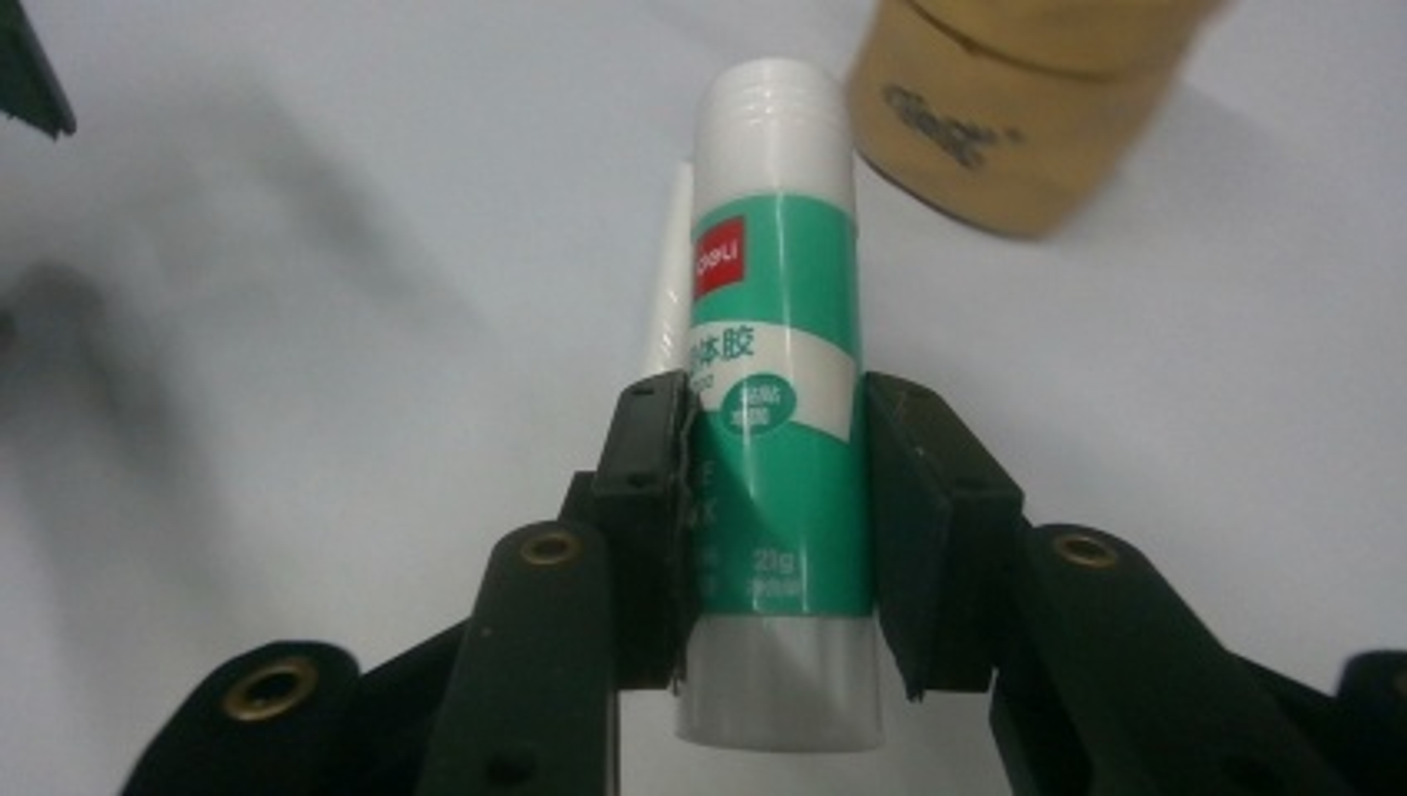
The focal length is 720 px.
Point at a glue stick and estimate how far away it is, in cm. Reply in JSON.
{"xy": [778, 688], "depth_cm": 7.0}
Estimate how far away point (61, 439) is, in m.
0.203
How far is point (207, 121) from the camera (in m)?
0.261
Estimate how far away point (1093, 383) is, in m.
0.186
